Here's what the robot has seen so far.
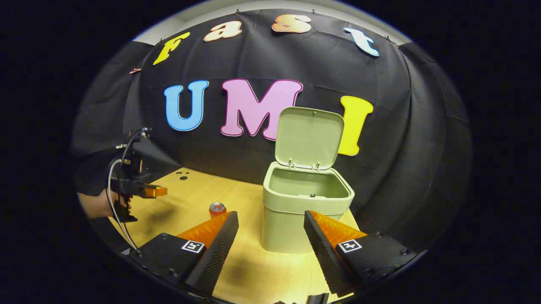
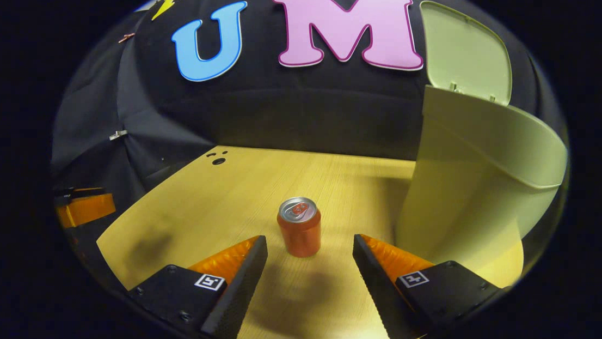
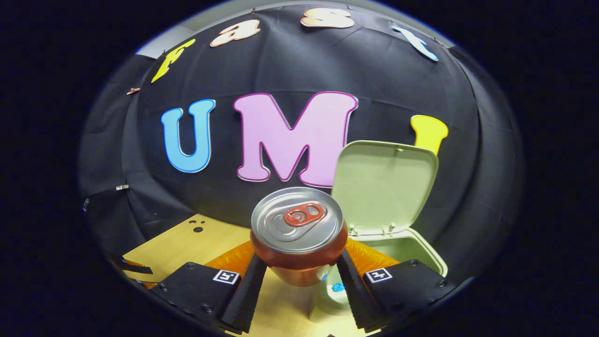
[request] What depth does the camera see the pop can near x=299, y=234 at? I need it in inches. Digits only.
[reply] 3
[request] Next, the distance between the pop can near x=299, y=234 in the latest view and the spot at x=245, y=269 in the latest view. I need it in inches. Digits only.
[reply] 2
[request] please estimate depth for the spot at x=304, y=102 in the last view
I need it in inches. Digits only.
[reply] 14
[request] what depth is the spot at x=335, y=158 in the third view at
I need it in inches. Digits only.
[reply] 16
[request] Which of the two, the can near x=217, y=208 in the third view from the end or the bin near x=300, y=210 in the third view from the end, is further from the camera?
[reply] can
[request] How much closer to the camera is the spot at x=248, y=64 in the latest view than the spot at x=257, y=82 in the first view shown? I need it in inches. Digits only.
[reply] 6
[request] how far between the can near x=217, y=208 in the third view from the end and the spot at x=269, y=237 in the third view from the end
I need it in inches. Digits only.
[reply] 8
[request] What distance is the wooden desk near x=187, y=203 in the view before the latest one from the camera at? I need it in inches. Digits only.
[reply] 17
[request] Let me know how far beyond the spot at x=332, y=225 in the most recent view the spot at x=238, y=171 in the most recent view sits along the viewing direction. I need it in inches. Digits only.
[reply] 15
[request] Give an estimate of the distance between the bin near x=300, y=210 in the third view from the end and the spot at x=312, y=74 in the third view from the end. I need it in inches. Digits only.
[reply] 22
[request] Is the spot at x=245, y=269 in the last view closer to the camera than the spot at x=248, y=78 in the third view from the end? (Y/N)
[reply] Y
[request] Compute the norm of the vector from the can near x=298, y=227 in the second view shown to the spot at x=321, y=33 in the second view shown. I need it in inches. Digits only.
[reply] 18
